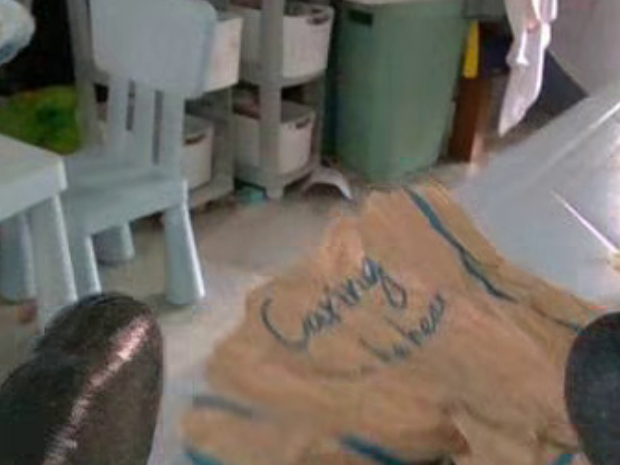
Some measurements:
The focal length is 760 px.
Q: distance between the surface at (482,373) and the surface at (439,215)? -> About 0.073 meters
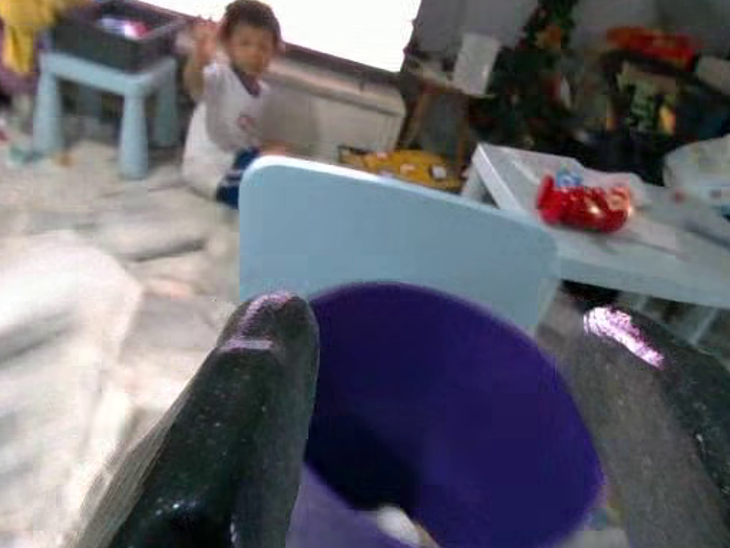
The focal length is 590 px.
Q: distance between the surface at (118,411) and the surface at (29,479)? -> About 0.168 meters
